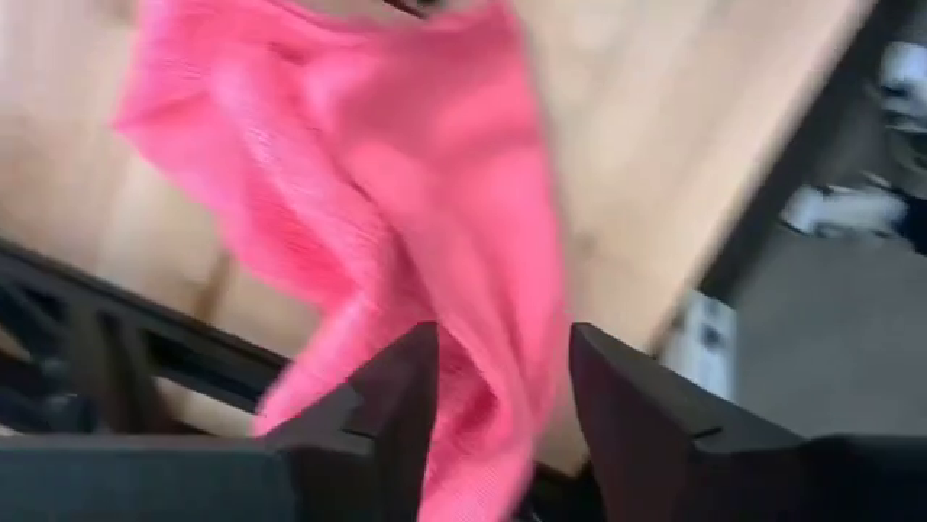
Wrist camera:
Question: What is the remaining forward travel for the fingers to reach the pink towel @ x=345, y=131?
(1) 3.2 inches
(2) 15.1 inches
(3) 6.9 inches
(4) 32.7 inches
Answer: (1)

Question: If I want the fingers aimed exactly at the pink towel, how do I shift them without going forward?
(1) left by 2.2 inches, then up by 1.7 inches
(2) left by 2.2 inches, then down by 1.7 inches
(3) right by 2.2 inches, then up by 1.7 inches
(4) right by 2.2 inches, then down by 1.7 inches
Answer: (1)

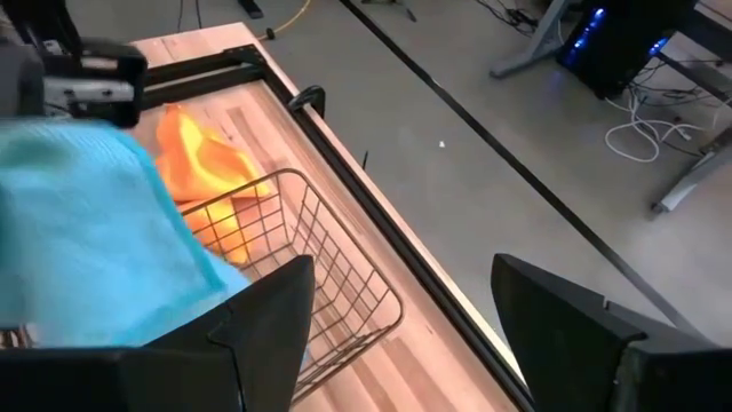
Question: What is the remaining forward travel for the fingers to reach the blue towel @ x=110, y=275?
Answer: 0.9 inches.

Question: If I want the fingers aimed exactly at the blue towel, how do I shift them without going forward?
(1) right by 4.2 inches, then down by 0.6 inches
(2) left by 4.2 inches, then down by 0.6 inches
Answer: (2)

